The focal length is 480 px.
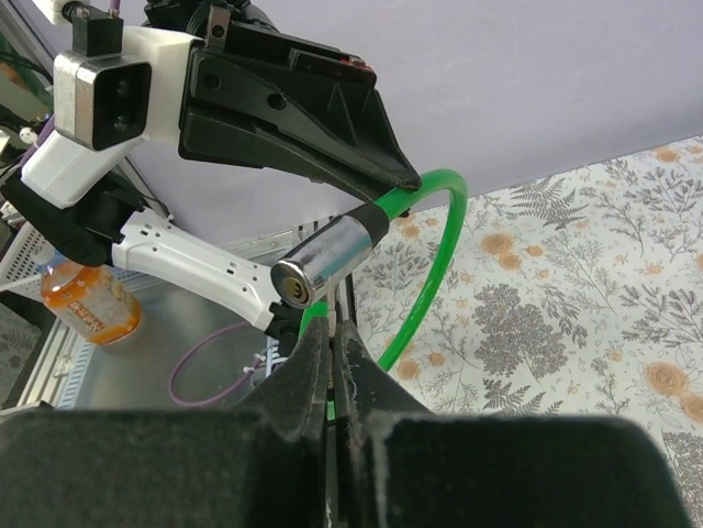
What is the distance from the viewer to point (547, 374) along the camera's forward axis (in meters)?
0.561

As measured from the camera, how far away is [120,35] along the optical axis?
222 millimetres

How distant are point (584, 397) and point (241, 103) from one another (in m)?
0.488

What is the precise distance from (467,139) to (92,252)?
0.584 m

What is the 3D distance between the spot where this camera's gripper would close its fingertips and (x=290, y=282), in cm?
3.3

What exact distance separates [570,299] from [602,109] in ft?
1.143

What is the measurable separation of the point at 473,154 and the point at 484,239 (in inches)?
6.59

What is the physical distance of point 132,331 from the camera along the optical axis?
2.671 feet

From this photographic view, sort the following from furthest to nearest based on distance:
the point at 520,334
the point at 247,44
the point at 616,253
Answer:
the point at 616,253 → the point at 520,334 → the point at 247,44

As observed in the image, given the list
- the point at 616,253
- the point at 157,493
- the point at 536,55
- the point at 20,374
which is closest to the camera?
the point at 157,493

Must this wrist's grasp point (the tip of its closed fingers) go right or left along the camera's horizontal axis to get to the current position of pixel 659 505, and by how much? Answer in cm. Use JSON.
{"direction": "right", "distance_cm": 2.6}

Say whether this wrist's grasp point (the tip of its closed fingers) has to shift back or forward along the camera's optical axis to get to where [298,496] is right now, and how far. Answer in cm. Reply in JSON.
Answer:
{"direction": "back", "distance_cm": 9.5}

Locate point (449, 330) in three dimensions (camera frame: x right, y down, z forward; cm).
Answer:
(13.1, 8.9, 64.2)

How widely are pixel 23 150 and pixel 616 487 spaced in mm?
629

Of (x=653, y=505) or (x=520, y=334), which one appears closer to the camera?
(x=653, y=505)

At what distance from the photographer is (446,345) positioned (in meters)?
0.625

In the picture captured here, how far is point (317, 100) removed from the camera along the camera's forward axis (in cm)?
26.0

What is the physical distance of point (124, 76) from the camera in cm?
22.4

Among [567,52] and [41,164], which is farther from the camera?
[567,52]

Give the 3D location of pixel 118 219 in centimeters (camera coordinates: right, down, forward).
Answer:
(-25.9, -4.9, 51.7)

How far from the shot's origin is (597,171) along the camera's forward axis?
0.765m

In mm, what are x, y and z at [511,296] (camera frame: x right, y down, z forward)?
(216, 44, 651)

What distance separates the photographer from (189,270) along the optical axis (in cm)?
53.0

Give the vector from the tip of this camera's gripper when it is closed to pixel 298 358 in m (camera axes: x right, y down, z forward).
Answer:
(-0.006, 0.001, -0.043)

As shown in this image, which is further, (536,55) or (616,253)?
(536,55)

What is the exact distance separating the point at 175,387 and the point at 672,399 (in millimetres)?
640

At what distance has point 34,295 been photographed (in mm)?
821
